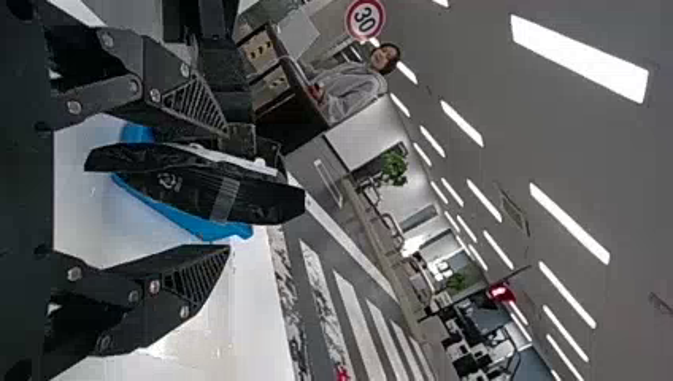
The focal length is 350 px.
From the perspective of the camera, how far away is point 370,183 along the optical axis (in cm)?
823.2

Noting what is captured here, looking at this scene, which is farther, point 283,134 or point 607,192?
point 607,192

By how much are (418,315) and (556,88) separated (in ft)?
17.660

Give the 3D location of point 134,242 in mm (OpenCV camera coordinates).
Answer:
(-266, 68, 438)

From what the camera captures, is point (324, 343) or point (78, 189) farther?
point (324, 343)

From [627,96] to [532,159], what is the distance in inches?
78.92

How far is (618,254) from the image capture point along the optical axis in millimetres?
3527

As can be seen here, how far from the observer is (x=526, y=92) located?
11.381ft

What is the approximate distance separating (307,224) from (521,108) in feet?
8.947

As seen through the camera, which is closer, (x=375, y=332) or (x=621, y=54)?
(x=621, y=54)

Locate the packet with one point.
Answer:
(262, 203)

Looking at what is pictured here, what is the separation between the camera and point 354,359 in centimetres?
299.8

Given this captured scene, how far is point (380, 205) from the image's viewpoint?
27.241 feet

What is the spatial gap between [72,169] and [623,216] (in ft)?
12.899

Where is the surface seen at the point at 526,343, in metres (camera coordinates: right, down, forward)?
(4.432, 3.729, 8.227)

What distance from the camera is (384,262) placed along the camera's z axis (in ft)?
23.842

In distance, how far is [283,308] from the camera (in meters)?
2.401

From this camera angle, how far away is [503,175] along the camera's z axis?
5.267 meters
